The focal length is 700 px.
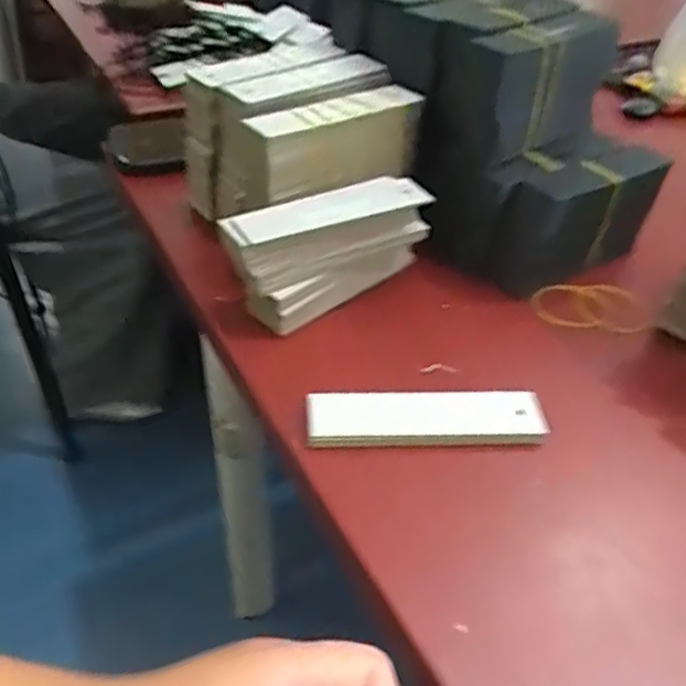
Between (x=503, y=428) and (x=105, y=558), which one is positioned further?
(x=105, y=558)

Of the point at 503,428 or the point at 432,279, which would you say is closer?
the point at 503,428

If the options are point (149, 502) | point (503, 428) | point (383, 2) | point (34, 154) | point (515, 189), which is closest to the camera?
point (503, 428)

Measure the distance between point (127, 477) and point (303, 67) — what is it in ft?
3.719

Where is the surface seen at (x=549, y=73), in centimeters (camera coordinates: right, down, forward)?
(13.9, -18.1, 46.8)

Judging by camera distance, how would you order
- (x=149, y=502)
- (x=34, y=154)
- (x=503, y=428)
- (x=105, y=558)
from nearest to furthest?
(x=503, y=428), (x=34, y=154), (x=105, y=558), (x=149, y=502)

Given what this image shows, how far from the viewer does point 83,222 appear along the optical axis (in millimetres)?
1082

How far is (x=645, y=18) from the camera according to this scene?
1470 mm

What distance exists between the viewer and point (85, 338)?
1.307 m

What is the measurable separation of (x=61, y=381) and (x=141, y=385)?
158 millimetres

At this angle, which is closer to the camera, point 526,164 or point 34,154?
point 526,164

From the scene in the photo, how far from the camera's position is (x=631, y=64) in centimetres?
88.1

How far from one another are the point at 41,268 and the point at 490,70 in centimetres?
92.0

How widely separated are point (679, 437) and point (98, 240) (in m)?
0.926

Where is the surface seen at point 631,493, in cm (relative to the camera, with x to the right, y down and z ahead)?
(15.9, 8.3, 38.4)

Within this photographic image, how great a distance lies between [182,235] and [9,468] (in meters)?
0.963

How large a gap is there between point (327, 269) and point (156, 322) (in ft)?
3.006

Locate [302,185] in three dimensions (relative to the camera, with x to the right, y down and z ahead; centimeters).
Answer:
(-2.6, -10.3, 45.7)

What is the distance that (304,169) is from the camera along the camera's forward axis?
1.465ft

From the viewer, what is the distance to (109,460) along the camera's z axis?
1.428 meters

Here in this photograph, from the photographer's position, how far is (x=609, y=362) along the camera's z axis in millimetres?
441

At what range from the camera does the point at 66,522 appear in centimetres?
145.2

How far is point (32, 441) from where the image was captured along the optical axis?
4.884ft
